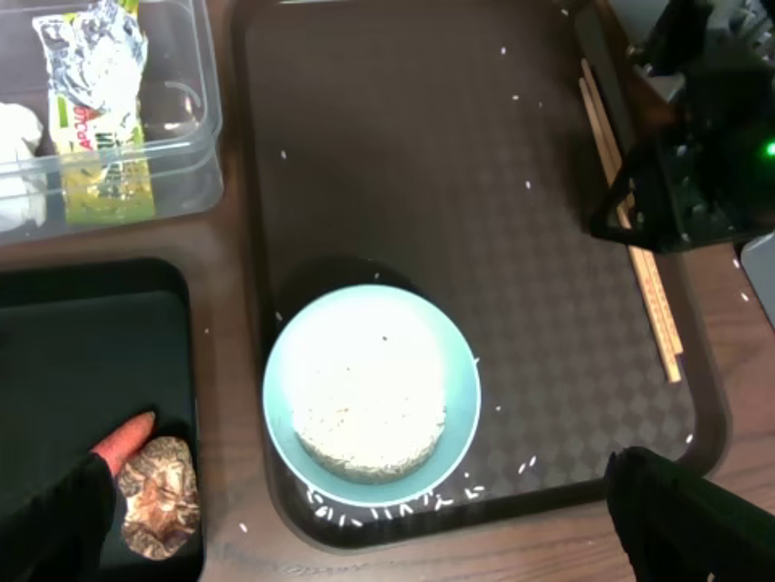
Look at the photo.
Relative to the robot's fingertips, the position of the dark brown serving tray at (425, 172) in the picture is higher.
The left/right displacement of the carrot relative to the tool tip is 13.1 cm left.
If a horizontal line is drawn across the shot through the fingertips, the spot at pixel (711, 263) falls above it.
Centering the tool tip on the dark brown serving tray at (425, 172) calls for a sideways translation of 4.5 cm right.
